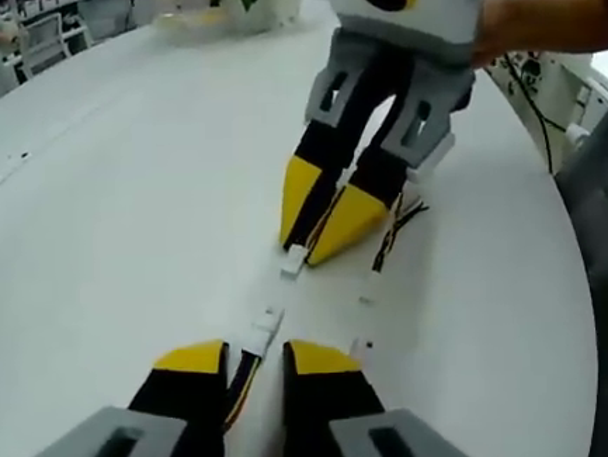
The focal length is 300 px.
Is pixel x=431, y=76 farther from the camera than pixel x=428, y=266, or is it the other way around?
pixel x=428, y=266

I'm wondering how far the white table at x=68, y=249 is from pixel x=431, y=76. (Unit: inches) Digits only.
9.7

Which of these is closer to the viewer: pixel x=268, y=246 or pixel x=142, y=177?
pixel x=268, y=246

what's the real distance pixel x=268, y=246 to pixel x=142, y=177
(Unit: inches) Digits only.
4.9

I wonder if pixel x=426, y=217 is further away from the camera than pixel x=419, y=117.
yep

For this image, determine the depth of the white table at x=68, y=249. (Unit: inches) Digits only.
6.1

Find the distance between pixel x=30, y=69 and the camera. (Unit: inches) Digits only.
59.1

